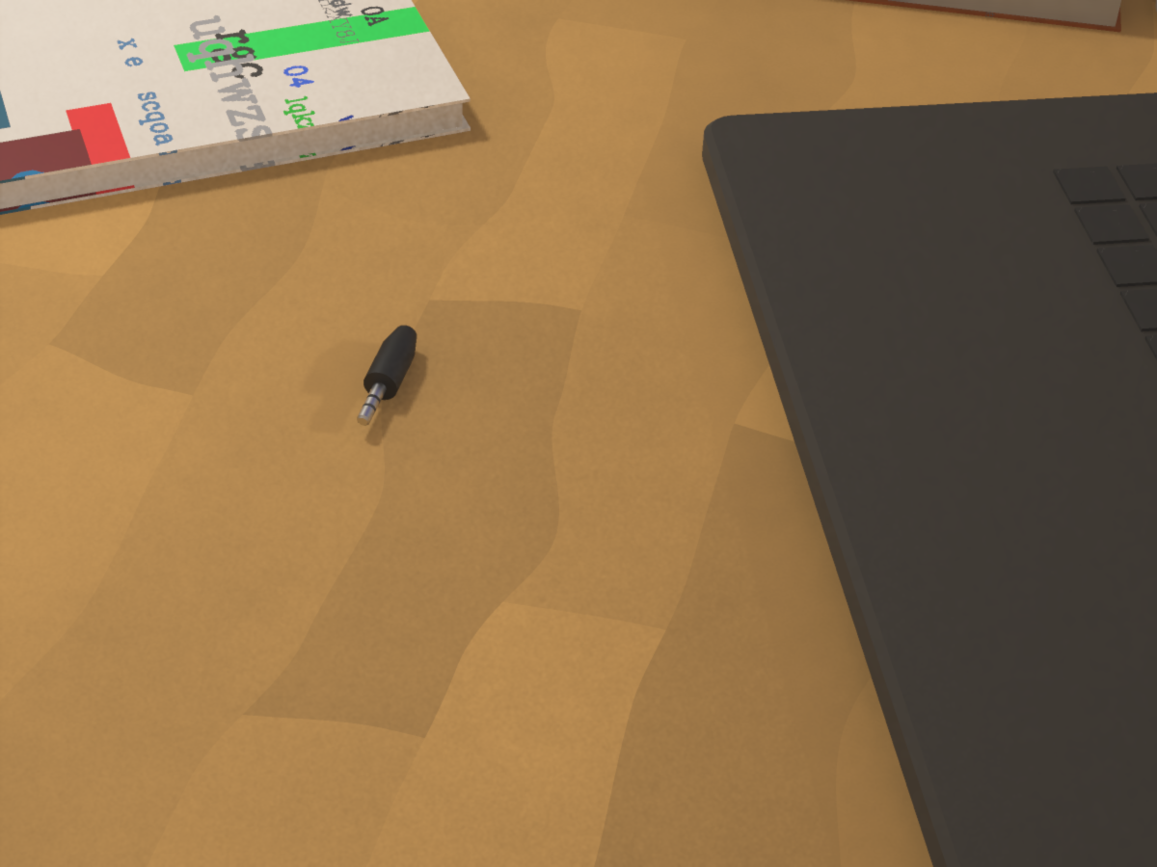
Operator: How far off is the surface at (785, 310) from whoever took this picture (cm)?
Robot: 51.9 cm
Operator: Camera distance of the surface at (1048, 260) (cm)?
Robot: 53.9 cm
Operator: More than 93 cm between the camera and the plug at (388, 370)?
Robot: no
